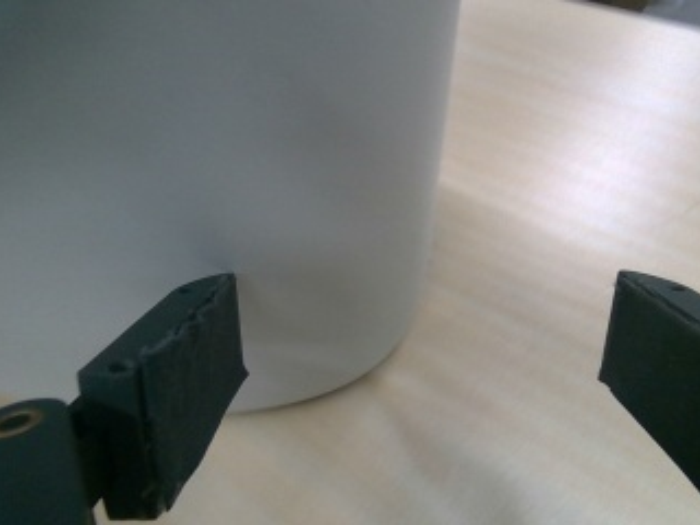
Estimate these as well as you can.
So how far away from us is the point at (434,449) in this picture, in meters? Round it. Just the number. 0.15
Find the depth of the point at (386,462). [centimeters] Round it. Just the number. 15
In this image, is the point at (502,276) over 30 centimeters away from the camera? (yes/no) No.
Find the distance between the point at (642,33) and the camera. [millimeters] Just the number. 308
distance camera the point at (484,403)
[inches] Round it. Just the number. 6
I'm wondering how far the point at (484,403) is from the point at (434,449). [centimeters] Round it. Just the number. 2
